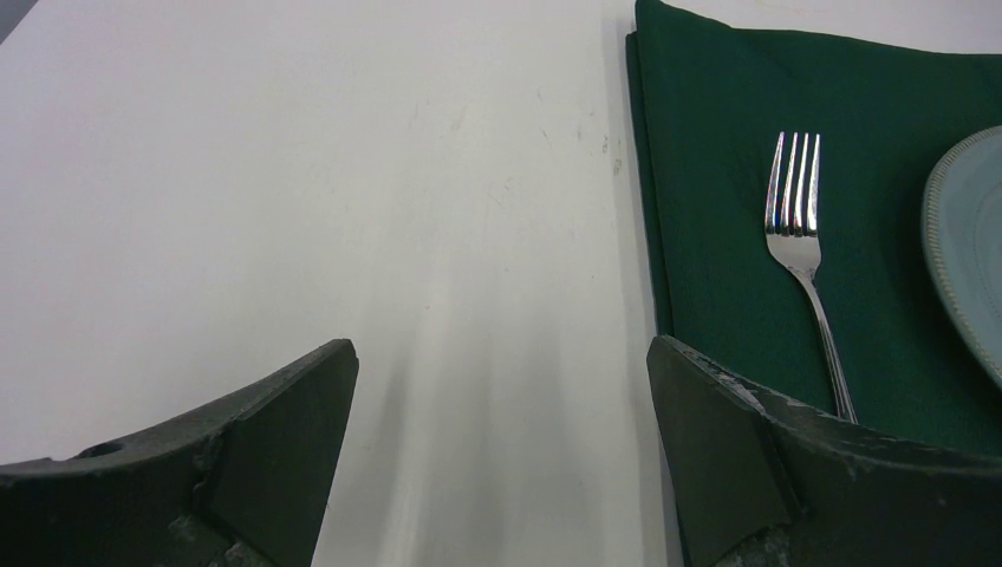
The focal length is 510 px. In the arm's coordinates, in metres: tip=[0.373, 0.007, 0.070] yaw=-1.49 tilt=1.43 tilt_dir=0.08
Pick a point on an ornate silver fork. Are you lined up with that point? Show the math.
Ornate silver fork: pixel (791, 230)
Where the gripper would land if it went straight down: (495, 409)
Offset right in the image ≈ 0.138 m
Offset up in the image ≈ 0.083 m
Image right, in the arm's axes = (cos(yaw), sin(yaw)) = (cos(-1.49), sin(-1.49)) = (0.081, -0.997)
Image up, in the arm's axes = (-sin(yaw), cos(yaw)) = (0.997, 0.081)
Move = offset right × image right + offset up × image up = 0.138 × (0.081, -0.997) + 0.083 × (0.997, 0.081) = (0.094, -0.131) m
New position = tip + move = (0.373, 0.007) + (0.094, -0.131) = (0.467, -0.124) m
Distance to move = √(0.094² + (-0.131)²) = 0.161 m
Lined up (within 0.02 m)? 0.161 ≥ 0.02, so no
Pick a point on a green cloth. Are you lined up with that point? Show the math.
Green cloth: pixel (728, 85)
Where the gripper would land if it went straight down: (495, 409)
Offset right in the image ≈ 0.130 m
Offset up in the image ≈ 0.185 m
Image right, in the arm's axes = (cos(yaw), sin(yaw)) = (cos(-1.49), sin(-1.49)) = (0.081, -0.997)
Image up, in the arm's axes = (-sin(yaw), cos(yaw)) = (0.997, 0.081)
Move = offset right × image right + offset up × image up = 0.130 × (0.081, -0.997) + 0.185 × (0.997, 0.081) = (0.195, -0.115) m
New position = tip + move = (0.373, 0.007) + (0.195, -0.115) = (0.568, -0.108) m
Distance to move = √(0.195² + (-0.115)²) = 0.226 m
Lined up (within 0.02 m)? 0.226 ≥ 0.02, so no
